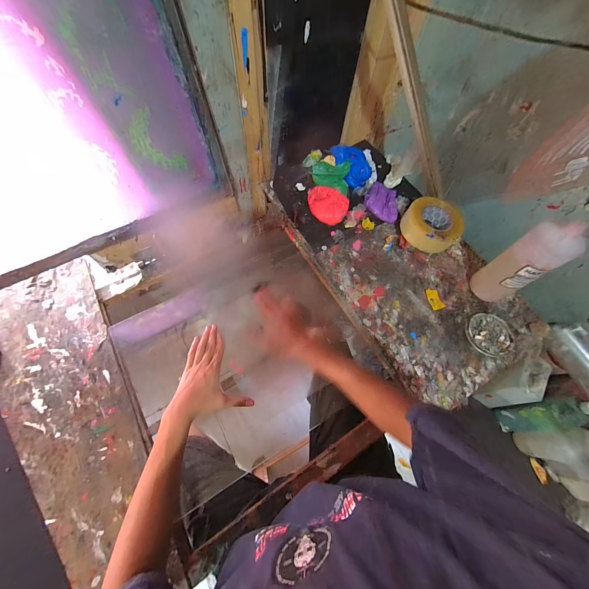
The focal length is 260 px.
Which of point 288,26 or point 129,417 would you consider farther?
point 288,26

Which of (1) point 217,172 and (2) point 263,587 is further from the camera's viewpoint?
(1) point 217,172

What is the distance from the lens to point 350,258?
2.199ft

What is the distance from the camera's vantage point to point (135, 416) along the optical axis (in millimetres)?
501

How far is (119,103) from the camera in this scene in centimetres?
39.8

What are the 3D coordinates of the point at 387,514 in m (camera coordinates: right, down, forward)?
(0.091, 0.214, 0.247)

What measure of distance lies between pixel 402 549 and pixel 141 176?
64.1 centimetres

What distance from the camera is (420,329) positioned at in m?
0.591

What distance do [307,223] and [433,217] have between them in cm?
33.9

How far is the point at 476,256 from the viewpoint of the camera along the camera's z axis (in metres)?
0.684

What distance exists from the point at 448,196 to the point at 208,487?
1212mm

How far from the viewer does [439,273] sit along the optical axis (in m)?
0.663

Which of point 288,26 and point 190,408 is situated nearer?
point 190,408

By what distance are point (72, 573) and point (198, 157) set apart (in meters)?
0.738

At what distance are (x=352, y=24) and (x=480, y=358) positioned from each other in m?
0.869

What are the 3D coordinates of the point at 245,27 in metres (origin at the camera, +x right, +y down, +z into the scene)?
(-0.086, -0.477, 0.462)

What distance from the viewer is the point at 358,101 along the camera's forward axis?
81.3 centimetres

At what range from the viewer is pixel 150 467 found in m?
0.404

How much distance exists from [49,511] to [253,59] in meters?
0.898

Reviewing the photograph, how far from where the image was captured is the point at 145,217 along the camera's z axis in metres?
0.554

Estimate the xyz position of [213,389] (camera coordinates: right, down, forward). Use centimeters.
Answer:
(-15.4, 18.3, 49.2)

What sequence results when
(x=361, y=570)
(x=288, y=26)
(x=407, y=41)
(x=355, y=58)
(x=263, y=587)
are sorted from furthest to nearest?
(x=355, y=58), (x=288, y=26), (x=407, y=41), (x=263, y=587), (x=361, y=570)

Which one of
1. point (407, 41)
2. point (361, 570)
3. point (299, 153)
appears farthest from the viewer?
point (299, 153)
